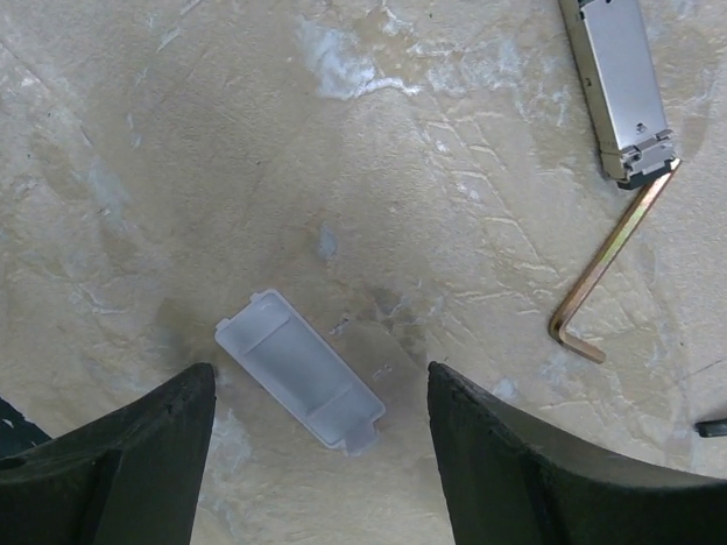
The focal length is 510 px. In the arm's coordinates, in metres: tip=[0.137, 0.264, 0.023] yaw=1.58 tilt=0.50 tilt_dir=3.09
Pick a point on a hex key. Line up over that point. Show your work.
Hex key: pixel (584, 348)
Spot straight below the gripper: (320, 362)
Offset right in the image ~ 0.082 m
Offset up in the image ~ 0.004 m
Image right, in the arm's axes = (cos(yaw), sin(yaw)) = (cos(1.58), sin(1.58)) = (-0.009, 1.000)
Image up, in the arm's axes = (-sin(yaw), cos(yaw)) = (-1.000, -0.009)
Move = offset right * image right + offset up * image up = 0.082 * (-0.009, 1.000) + 0.004 * (-1.000, -0.009) = (-0.005, 0.082) m
New position = tip + move = (0.137, 0.264) + (-0.005, 0.082) = (0.132, 0.346) m
Distance to move = sqrt((-0.005)**2 + 0.082**2) = 0.082 m
Already lined up (within 0.02 m)? 0.082 >= 0.02, so no
